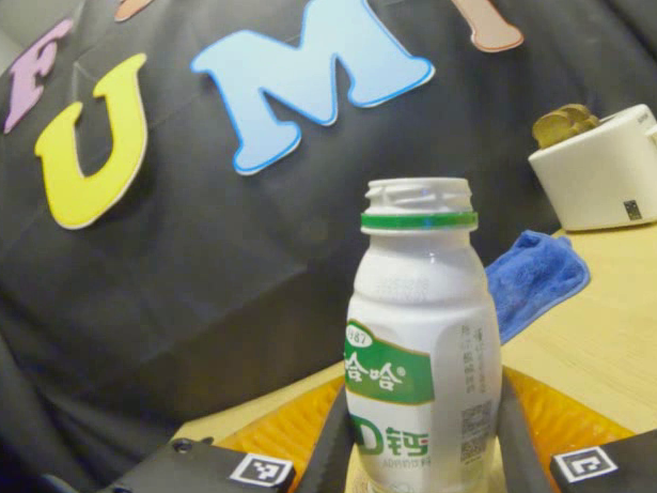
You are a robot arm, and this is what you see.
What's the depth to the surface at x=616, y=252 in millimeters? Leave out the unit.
328
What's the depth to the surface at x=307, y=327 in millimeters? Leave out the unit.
554
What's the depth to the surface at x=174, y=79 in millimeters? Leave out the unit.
536
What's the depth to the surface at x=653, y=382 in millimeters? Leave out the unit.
136
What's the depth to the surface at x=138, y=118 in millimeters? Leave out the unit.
540
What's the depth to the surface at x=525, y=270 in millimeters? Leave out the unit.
380
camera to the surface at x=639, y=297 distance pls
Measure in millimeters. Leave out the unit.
225
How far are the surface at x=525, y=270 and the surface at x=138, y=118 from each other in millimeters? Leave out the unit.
714
